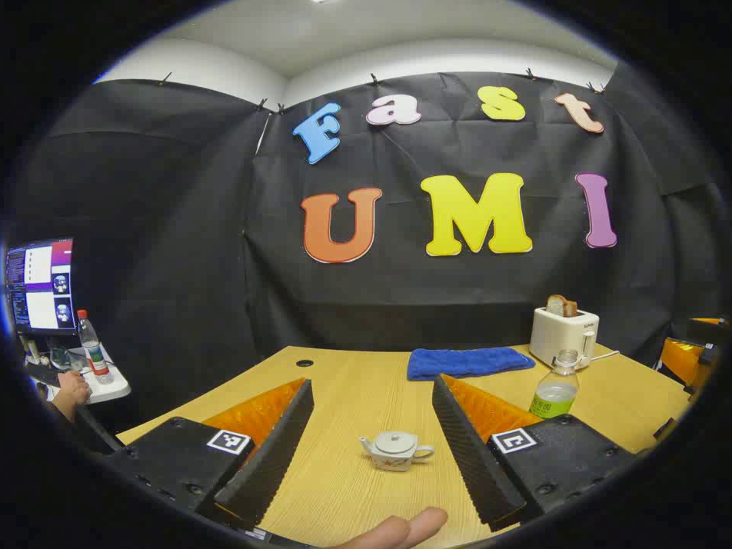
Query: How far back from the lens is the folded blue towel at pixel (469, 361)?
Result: 557 millimeters or so.
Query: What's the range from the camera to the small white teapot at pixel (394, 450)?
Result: Estimated at 227 millimeters.
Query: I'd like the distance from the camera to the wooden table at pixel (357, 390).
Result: Roughly 506 millimeters from the viewpoint.
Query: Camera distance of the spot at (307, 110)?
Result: About 970 millimeters.
